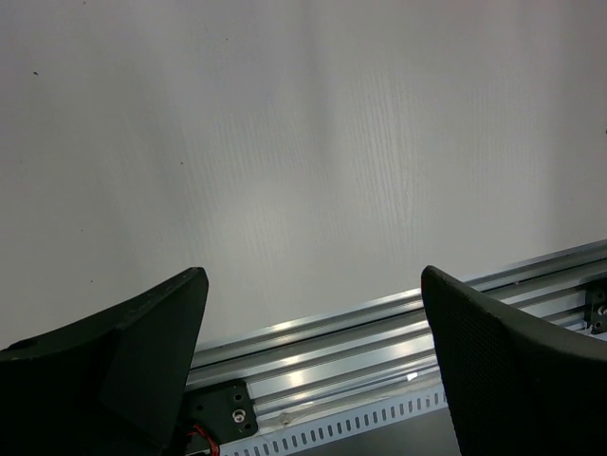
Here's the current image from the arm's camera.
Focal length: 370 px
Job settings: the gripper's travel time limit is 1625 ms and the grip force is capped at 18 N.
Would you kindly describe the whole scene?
A plain, light grey surface with a few tiny dark specks fills most of the view. Along its lower edge run shiny metal rails, with a slotted or perforated strip beside them and black fittings attached. Two dark gripper fingers come in at the lower left and lower right, and a bit of red wire shows near the left one.
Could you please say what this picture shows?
It shows a mostly bare, pale surface edged by silver metal rails, with two dark gripper fingers reaching in from the bottom corners.
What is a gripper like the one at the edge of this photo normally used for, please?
A gripper is normally used for grasping, holding and moving objects.
Taking 60 cm as the threshold, is the aluminium rail at pixel (378, 328) beyond it from the camera?
No
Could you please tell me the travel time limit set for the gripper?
The gripper's travel time limit is 1625 ms.
